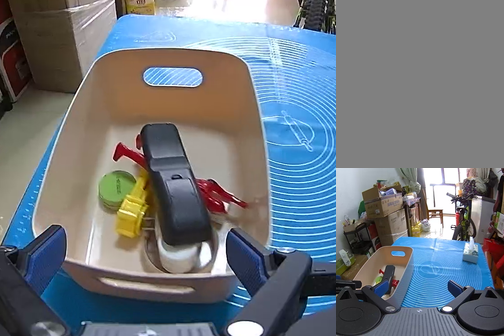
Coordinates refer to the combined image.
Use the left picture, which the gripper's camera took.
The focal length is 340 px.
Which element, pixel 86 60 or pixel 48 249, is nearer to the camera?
pixel 48 249

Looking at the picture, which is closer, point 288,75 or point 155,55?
point 155,55

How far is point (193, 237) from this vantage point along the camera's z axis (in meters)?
0.300

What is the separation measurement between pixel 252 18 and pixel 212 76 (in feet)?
4.843

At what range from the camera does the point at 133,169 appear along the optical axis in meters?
0.442

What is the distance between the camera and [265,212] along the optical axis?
278 millimetres

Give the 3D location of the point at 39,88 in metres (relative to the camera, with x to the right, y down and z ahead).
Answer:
(-0.531, -0.327, 1.298)

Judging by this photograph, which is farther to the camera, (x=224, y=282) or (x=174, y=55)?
(x=174, y=55)

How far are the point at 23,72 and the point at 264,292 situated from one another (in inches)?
53.97

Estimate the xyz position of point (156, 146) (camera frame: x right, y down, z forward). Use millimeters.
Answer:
(-13, -25, 382)

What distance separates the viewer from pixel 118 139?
0.479 meters

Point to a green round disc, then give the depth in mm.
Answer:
(115, 189), 399 mm

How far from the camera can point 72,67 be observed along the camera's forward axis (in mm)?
1177

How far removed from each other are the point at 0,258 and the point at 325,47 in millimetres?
728

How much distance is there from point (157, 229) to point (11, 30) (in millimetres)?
1111

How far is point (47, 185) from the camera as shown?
29.5 centimetres

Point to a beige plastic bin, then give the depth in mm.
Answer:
(256, 128), 345 mm

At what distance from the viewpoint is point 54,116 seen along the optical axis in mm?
1199

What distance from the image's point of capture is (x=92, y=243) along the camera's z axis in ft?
1.222
